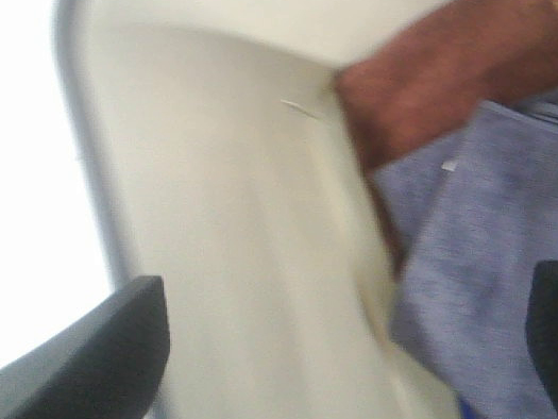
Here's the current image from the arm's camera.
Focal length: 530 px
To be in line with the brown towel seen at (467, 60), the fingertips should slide 0.083 meters to the right.
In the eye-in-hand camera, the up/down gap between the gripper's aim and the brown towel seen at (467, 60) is 0.018 meters up.
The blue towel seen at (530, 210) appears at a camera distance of 0.283 meters.
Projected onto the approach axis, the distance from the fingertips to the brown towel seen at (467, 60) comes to 0.229 meters.
